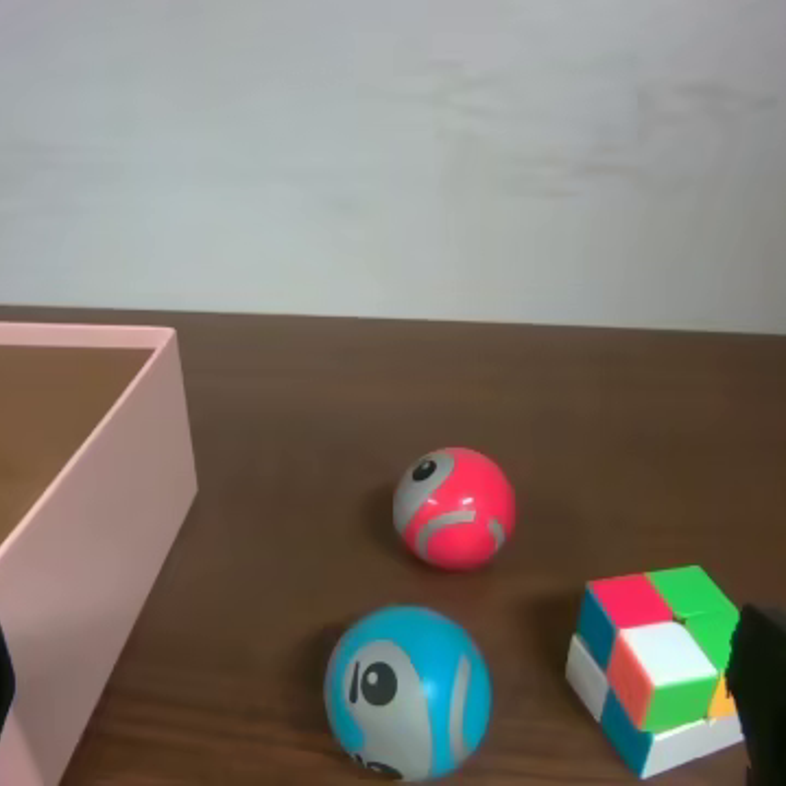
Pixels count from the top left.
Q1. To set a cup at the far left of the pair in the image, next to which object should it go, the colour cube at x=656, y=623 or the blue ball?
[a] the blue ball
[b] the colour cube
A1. [a] the blue ball

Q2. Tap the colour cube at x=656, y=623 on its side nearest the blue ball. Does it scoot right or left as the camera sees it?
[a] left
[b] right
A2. [b] right

